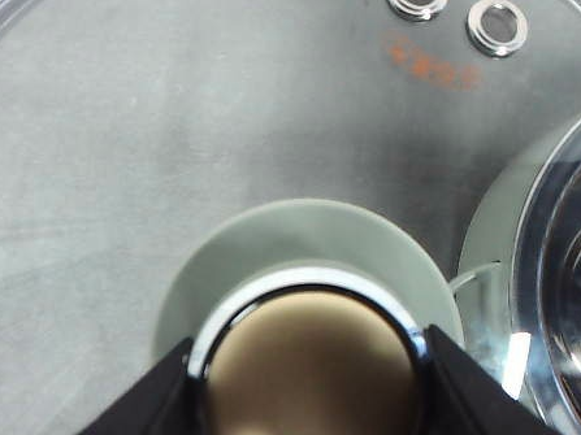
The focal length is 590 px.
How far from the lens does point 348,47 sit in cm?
44.5

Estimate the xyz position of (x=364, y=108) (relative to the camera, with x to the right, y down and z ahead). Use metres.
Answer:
(0.055, -0.081, 0.435)

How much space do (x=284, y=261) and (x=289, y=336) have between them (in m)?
0.018

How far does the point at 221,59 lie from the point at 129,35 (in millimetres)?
77

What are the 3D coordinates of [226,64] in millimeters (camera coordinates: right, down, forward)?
(-49, -118, 454)

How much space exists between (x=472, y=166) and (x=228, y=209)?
0.590 feet

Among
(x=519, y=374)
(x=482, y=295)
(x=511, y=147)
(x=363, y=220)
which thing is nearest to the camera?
(x=363, y=220)

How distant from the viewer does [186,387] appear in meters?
0.103

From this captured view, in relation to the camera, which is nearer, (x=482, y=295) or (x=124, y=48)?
(x=482, y=295)

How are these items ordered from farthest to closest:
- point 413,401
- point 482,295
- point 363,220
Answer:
point 482,295
point 363,220
point 413,401

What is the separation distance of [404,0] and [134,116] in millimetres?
225

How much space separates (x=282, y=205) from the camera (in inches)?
4.97

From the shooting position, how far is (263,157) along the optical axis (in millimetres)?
438

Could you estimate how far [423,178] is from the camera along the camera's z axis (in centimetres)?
42.1

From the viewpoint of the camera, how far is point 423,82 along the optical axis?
1.420 ft

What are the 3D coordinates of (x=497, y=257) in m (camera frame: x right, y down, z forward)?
(0.102, 0.020, 0.286)

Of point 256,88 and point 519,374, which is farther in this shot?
point 256,88

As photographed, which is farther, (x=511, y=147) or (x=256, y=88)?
(x=256, y=88)

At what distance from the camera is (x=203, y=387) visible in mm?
104

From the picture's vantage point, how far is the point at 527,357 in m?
0.265

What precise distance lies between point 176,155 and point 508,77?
0.831 feet

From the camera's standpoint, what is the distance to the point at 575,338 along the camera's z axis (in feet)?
1.182

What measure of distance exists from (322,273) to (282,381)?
0.79 inches
